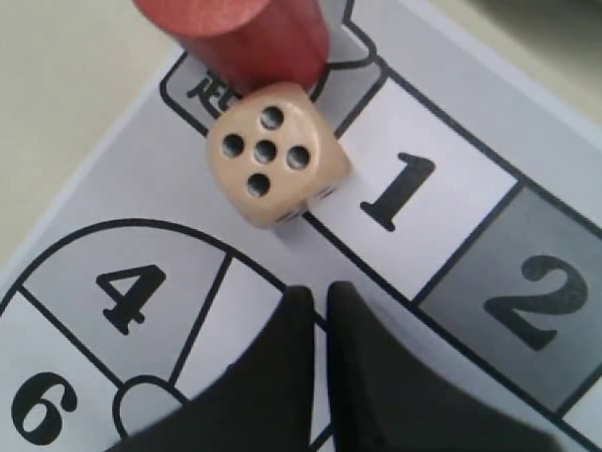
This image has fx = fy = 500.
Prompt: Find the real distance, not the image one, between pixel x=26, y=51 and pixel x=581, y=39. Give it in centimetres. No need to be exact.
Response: Close to 16 cm.

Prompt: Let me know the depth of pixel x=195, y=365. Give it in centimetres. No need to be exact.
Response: It's about 15 cm away.

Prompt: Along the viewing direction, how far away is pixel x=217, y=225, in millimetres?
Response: It's about 148 mm away.

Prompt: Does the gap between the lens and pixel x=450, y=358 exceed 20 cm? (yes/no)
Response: No

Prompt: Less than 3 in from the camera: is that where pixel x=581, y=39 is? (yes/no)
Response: No

